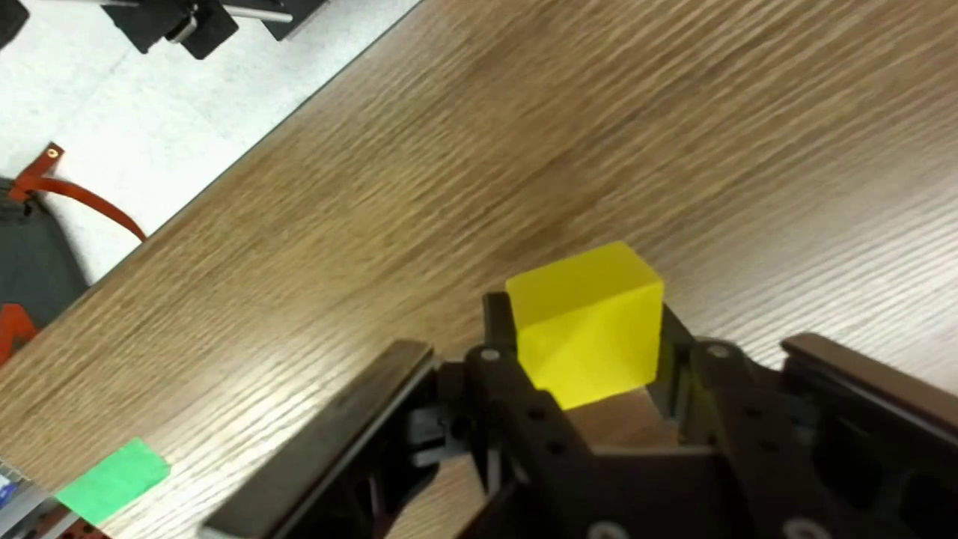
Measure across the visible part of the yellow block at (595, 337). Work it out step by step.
Real size ≈ 4.0 cm
Edges: (570, 256), (614, 395)
Size in pixels = √((614 − 570)² + (395 − 256)²) = 146 px
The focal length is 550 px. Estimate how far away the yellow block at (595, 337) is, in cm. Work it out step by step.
Depth = focal length × real size ÷ size in pixels = 550 × 4.0 ÷ 146 = 15.1 cm
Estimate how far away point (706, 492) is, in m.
0.09
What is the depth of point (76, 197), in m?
0.87
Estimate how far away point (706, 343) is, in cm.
13.2
